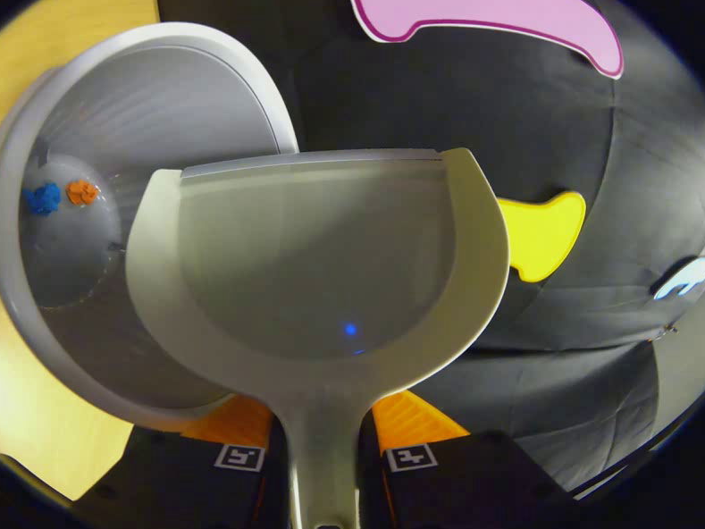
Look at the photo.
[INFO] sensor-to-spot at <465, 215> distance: 16.3 cm
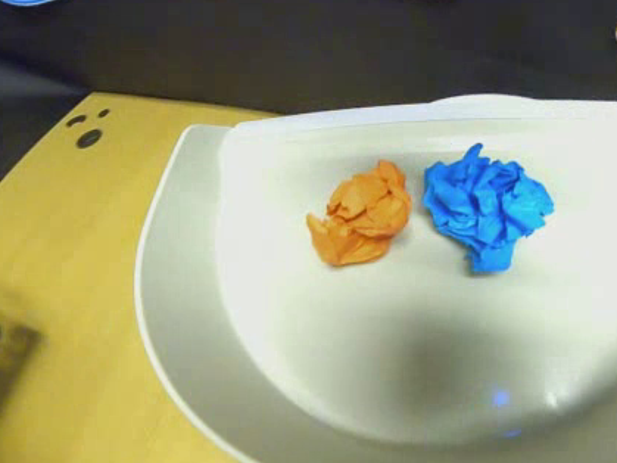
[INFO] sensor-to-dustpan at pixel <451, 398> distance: 12.9 cm
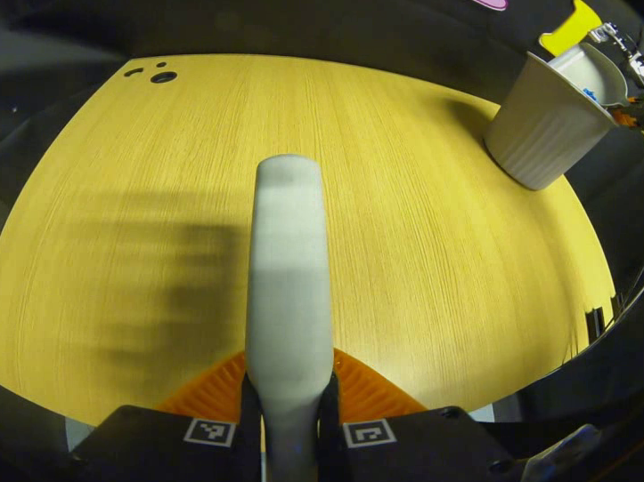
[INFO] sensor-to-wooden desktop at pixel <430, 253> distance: 33.3 cm
